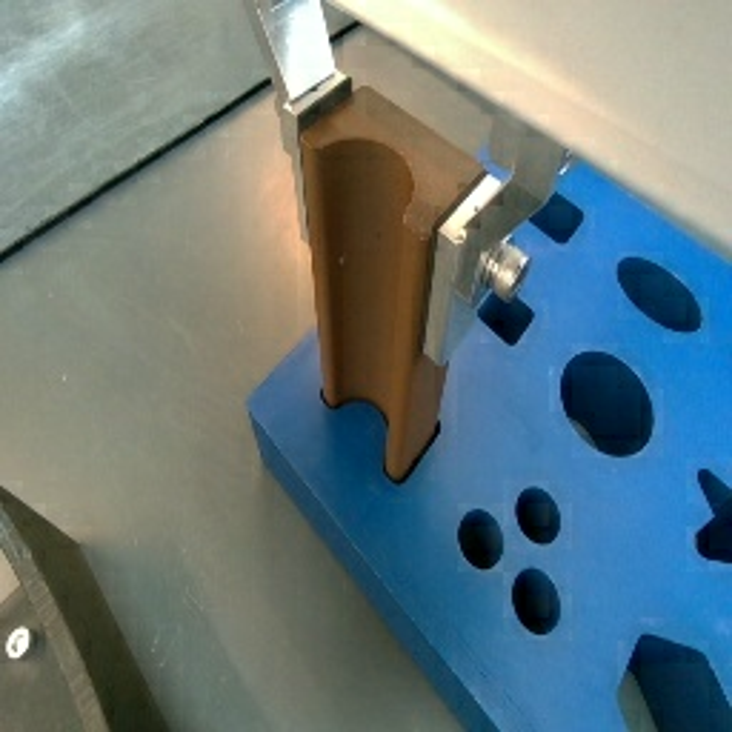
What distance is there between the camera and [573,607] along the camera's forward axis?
167 millimetres

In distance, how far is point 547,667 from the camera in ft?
0.52

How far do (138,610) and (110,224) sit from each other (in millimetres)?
203

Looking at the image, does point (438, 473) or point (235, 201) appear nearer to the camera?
point (438, 473)

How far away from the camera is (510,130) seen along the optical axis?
0.317ft

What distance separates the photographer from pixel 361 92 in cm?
13.2

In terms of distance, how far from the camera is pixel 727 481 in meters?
0.19

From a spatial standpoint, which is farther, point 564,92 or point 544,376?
point 544,376

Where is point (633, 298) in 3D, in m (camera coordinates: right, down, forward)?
(0.160, -0.029, 0.257)

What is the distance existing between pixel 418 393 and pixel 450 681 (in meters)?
0.09

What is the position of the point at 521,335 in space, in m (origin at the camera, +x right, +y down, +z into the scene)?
(0.081, -0.011, 0.219)

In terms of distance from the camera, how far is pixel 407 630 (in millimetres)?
179

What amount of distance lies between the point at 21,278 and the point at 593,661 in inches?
13.90

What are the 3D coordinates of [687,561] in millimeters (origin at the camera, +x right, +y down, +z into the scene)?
(131, 59, 176)

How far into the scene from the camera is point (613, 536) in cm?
17.9

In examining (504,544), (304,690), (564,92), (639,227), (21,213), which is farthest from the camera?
(21,213)

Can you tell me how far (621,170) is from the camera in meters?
0.07

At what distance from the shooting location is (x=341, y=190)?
0.428 ft

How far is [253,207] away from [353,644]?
0.23 m

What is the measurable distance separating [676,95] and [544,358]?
0.531ft

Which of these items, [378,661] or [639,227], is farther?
[639,227]

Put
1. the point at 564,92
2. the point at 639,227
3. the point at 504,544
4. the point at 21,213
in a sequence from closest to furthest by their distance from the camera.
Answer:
the point at 564,92
the point at 504,544
the point at 639,227
the point at 21,213

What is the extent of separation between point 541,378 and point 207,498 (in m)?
0.17
